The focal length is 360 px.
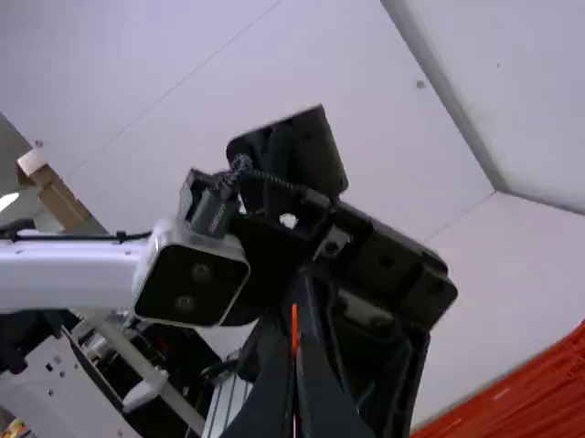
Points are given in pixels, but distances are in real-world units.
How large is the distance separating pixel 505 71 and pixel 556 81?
0.094 m

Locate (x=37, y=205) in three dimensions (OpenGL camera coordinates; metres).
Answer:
(-1.973, 0.135, -2.728)

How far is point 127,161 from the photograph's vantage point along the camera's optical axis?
76.4 centimetres

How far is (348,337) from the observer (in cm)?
14.9

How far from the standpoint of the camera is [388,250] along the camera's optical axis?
16.1 centimetres

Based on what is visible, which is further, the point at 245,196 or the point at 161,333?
the point at 161,333

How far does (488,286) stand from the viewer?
580mm

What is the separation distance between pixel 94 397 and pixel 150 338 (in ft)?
4.922

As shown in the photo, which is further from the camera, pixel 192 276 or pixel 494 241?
pixel 494 241

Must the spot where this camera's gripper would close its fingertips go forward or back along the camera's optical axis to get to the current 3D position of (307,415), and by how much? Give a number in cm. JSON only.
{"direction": "back", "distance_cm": 3.6}

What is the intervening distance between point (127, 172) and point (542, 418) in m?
0.798

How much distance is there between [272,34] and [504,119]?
18.59 inches

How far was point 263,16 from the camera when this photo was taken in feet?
2.313

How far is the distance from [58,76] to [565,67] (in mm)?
878

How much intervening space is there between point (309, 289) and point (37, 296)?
0.245 meters

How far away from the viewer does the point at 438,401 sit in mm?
464

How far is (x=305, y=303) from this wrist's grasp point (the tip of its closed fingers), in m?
0.048

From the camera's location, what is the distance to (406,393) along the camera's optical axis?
131 mm

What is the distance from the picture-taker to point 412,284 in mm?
160

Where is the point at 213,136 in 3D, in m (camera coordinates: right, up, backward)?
(-0.169, 0.183, -0.756)

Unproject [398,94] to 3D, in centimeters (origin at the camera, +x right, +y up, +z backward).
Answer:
(21.9, 27.1, -74.9)

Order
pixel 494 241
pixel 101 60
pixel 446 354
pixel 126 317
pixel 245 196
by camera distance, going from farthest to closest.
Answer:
pixel 126 317, pixel 101 60, pixel 494 241, pixel 446 354, pixel 245 196

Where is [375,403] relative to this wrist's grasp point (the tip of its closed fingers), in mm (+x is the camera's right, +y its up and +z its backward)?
(30, -33, -40)

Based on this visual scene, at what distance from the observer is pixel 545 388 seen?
1.263 feet

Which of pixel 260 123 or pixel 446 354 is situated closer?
pixel 446 354

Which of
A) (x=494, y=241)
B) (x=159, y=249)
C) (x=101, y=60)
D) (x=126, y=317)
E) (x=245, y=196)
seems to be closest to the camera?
(x=159, y=249)

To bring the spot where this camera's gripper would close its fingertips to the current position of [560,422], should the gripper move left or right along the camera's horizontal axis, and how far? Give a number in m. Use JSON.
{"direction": "right", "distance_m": 0.263}
